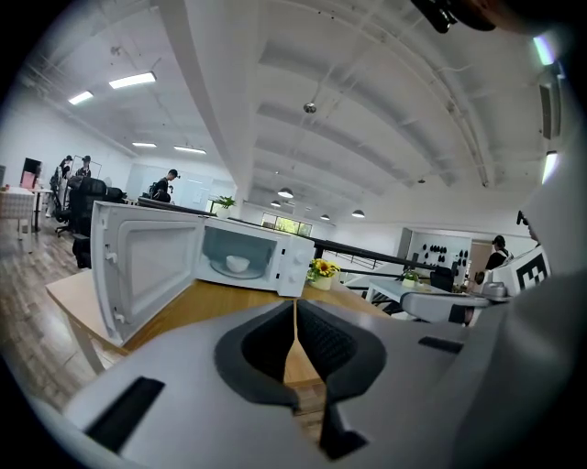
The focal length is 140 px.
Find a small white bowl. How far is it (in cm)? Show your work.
Pixel: (238, 264)
Edges: (225, 259), (246, 268)
Apparent span = sqrt((246 - 225)^2 + (268 - 259)^2) = 23 px
Real span ≈ 9.5 cm
Distance = focal length * real span / apparent span = 140 * 9.5 / 23 = 57.8 cm
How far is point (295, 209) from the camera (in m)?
6.017
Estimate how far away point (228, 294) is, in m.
0.454
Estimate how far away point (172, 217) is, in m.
0.262
